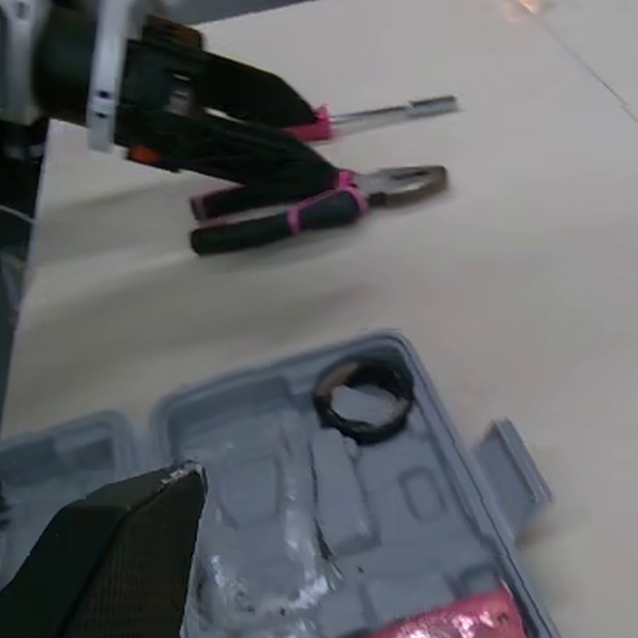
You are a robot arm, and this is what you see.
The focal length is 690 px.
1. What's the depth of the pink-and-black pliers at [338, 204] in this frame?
16 inches.
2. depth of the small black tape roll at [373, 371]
13 inches.
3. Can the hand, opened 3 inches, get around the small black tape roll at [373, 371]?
Yes.
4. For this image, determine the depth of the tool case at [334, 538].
10 inches.
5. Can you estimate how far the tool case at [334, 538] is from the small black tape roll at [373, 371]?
3 inches.
